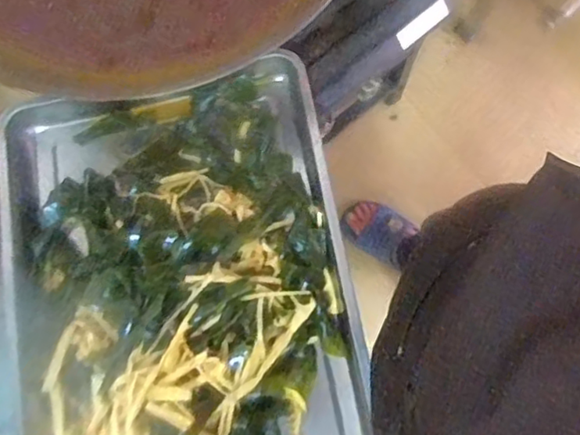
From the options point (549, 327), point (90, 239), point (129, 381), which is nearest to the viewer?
point (549, 327)

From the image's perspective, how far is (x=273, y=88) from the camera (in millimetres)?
870

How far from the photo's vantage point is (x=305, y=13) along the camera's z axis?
719 mm

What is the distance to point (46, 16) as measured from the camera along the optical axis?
0.74 metres

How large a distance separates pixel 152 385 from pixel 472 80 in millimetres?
1181

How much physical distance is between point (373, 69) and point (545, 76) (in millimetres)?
847

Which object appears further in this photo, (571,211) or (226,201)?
(226,201)

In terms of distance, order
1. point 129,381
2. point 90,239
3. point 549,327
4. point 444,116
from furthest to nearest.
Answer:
point 444,116 → point 90,239 → point 129,381 → point 549,327

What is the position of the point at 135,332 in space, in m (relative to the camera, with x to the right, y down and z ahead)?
(-0.171, 0.123, 0.769)

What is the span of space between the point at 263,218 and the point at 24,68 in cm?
33.3

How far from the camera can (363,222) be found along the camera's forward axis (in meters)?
1.55

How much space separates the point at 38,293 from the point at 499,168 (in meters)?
1.10

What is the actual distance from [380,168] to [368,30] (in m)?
0.69

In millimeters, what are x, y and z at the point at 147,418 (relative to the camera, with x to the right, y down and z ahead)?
(-145, 205, 731)

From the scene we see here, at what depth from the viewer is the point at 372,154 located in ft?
5.17

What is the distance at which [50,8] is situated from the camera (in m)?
0.74

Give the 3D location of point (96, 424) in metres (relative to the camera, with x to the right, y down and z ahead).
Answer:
(-0.209, 0.221, 0.775)

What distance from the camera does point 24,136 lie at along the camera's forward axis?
2.837 ft

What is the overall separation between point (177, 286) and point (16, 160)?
11.33 inches

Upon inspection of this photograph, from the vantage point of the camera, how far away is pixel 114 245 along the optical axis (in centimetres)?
83.9

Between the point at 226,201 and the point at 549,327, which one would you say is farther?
the point at 226,201

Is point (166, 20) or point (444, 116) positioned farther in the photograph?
point (444, 116)

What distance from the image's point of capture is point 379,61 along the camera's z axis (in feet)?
3.05
